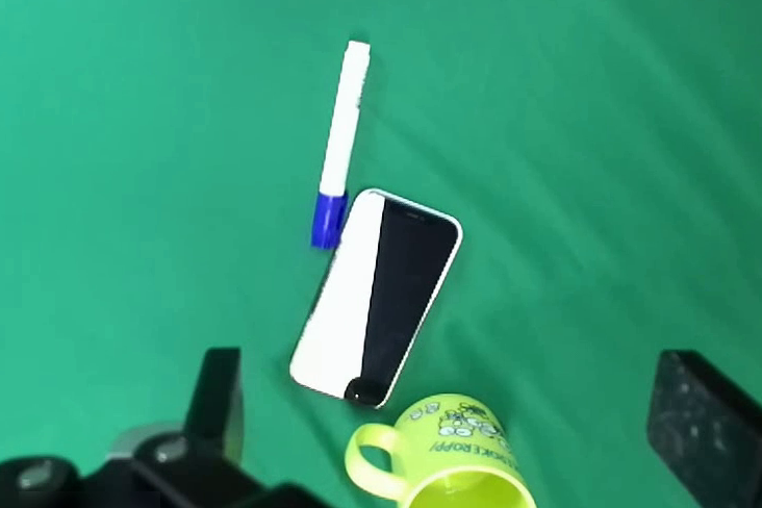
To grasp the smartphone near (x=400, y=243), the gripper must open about 7.3 centimetres.
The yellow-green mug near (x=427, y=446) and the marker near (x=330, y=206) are 16.9 centimetres apart.
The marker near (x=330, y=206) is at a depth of 49.6 centimetres.
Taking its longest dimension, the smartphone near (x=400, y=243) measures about 15.0 centimetres.
